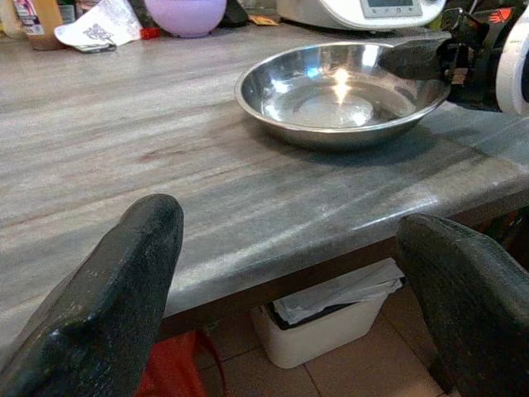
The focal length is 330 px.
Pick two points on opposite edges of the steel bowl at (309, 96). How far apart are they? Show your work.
Real span: about 14.2 cm
Endpoints: (236, 96), (446, 96)
Apparent span = 446 - 236 = 210 px
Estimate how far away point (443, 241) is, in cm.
7.7
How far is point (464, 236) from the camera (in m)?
0.07
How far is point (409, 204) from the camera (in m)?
0.19
